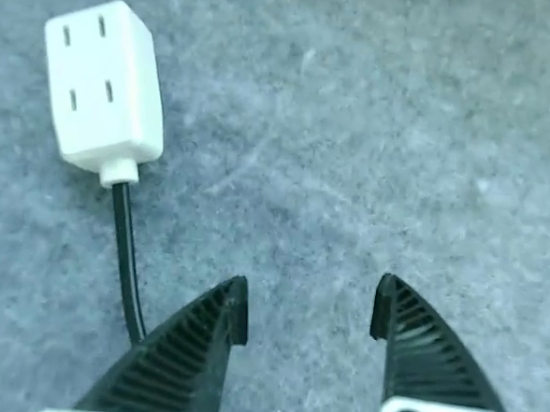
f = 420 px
The surface at (372, 143) and the surface at (472, 110) are 42 millimeters apart.
The surface at (40, 171) and the surface at (527, 205) are 174 millimeters apart.
The surface at (538, 163) and the surface at (398, 379) are 118 millimeters apart.
